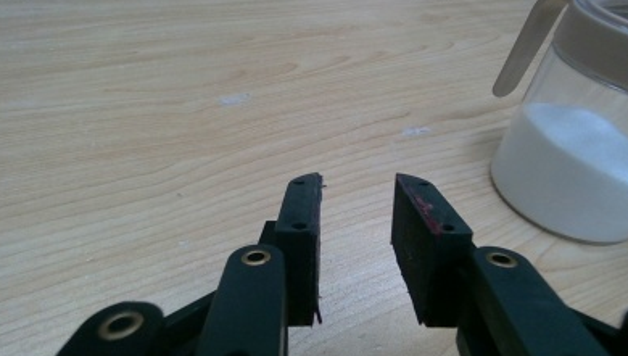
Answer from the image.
### Distance of pixel (x=31, y=195) relative to the thin handle at (x=524, y=44)? No need to be exact.
Approx. 260mm.

### How much depth separates pixel (x=289, y=244) from pixel (x=611, y=227)? No need to be exact.
Approx. 88mm.

### How far into the scene is the thin handle at (x=524, y=44), counting from the camera? No need to be exact.
Approx. 179mm.

### which one closer to camera, pixel (x=31, y=195) or pixel (x=118, y=150)?
Pixel (x=31, y=195).

